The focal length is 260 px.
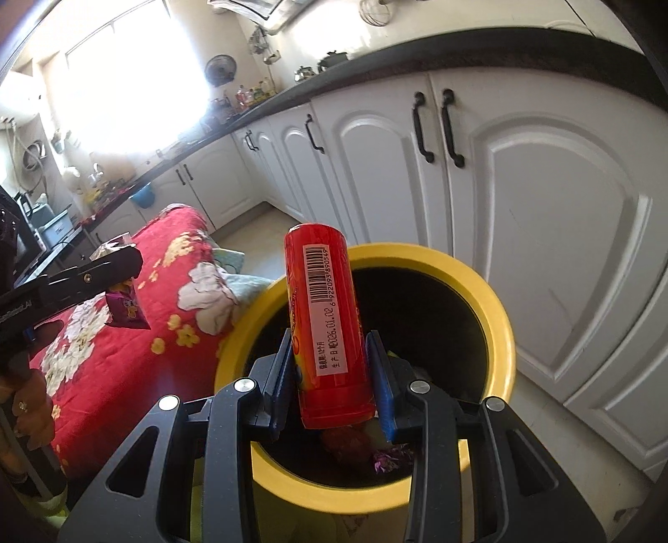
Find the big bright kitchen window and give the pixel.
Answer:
(121, 84)

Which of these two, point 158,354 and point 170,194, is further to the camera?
point 170,194

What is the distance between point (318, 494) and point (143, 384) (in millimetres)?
198

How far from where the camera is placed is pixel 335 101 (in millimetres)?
493

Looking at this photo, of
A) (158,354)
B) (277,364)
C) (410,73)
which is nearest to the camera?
(277,364)

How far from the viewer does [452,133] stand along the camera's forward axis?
0.305m

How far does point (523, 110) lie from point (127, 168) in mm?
2514

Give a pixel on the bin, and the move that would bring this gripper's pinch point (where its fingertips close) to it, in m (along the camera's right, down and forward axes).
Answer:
(496,317), offset (0.132, -0.002, 0.046)

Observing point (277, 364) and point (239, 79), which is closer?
point (277, 364)

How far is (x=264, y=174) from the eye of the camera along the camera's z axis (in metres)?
1.424

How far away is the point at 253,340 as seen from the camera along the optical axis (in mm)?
267

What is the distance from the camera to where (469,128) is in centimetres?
28.5

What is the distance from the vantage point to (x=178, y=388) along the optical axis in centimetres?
20.7

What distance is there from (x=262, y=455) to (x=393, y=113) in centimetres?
51.6

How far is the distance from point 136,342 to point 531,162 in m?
0.525

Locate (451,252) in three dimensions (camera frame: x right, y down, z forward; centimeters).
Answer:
(24.8, -4.6, 49.0)

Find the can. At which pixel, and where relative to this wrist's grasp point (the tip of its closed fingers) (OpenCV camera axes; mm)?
(326, 317), offset (-3, -19, -28)

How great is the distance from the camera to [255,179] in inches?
66.51

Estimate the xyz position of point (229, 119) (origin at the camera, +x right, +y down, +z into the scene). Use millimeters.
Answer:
(-821, -1241, 1660)

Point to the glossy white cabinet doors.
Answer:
[555,233]

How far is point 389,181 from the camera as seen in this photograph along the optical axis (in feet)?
1.743
